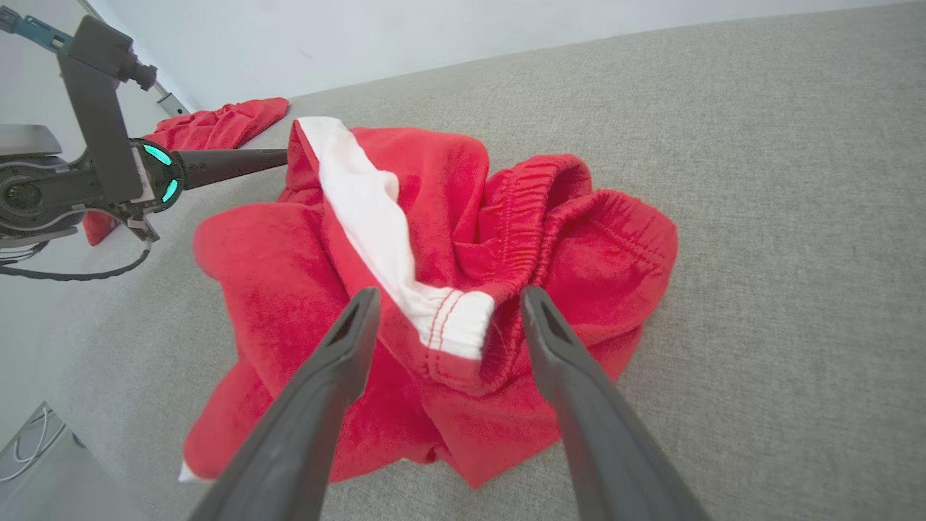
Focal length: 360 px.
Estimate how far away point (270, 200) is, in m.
0.287
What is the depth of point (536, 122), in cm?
23.3
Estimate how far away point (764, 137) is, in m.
0.165
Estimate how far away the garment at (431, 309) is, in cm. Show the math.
True span ≈ 12.5 cm
Opposite edges: (424, 462), (440, 133)
Span in pixels = √((440 − 424)² + (462 − 133)²) = 329 px
Distance from the camera = focal length × true span ÷ span in pixels = 360 × 12.5 ÷ 329 = 13.7 cm
